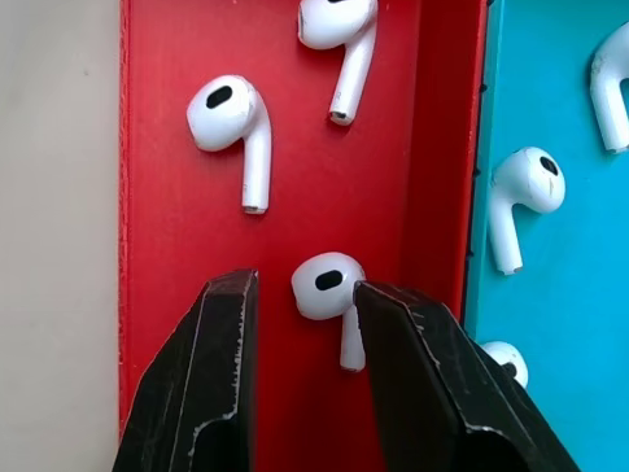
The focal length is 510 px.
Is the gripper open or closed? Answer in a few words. It is open
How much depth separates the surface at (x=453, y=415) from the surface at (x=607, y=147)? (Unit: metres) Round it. 0.08 m
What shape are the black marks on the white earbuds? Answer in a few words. Oval
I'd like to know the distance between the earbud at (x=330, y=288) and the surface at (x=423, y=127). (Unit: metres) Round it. 0.05 m
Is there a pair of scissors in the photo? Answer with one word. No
